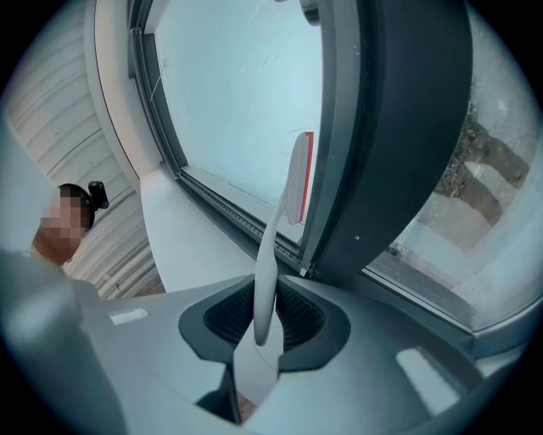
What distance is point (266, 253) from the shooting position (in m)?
0.10

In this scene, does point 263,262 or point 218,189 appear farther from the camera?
point 218,189

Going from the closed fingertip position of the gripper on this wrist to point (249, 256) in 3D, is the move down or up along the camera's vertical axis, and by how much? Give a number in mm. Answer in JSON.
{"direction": "down", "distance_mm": 65}

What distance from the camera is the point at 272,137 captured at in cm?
19.8

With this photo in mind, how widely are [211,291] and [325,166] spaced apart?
0.13 meters

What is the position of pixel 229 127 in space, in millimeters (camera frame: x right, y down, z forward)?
(-96, -192, 252)

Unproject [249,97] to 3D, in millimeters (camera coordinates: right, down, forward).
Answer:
(-39, -195, 174)

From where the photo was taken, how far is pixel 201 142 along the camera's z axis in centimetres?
38.9

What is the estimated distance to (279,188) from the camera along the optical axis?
0.27 metres

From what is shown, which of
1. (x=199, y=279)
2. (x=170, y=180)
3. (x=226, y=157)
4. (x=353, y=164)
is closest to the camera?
(x=353, y=164)

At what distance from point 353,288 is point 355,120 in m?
0.29

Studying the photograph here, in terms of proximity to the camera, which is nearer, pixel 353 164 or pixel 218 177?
pixel 353 164

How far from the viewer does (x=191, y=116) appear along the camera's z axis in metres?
0.34

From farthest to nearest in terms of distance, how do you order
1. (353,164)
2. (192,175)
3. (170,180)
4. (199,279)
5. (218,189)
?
(170,180)
(192,175)
(218,189)
(199,279)
(353,164)

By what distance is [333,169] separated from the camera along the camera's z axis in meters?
0.10

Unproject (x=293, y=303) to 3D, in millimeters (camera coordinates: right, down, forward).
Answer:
(14, 62, 76)

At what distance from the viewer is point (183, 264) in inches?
12.50

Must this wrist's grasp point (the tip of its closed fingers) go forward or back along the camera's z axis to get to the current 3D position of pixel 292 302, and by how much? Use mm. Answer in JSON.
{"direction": "back", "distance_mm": 30}

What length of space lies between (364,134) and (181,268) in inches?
18.07

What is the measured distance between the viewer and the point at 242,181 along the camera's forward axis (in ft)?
1.16

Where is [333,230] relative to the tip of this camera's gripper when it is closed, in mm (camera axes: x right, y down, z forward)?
(80, -31, 36)

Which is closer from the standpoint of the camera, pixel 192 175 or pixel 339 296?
pixel 339 296

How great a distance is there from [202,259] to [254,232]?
0.19 m

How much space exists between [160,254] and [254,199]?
36.4cm

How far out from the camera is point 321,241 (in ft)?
0.54

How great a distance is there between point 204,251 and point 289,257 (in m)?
0.26

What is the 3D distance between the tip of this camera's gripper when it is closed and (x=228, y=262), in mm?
258
